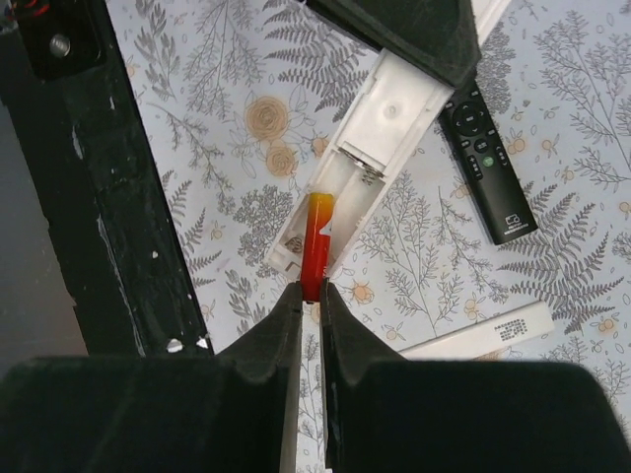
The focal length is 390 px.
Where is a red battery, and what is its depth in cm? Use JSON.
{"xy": [320, 202], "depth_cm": 15.0}
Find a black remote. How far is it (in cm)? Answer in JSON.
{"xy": [465, 118], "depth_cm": 33.0}
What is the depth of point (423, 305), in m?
0.357
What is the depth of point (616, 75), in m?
0.334
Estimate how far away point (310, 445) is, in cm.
37.3
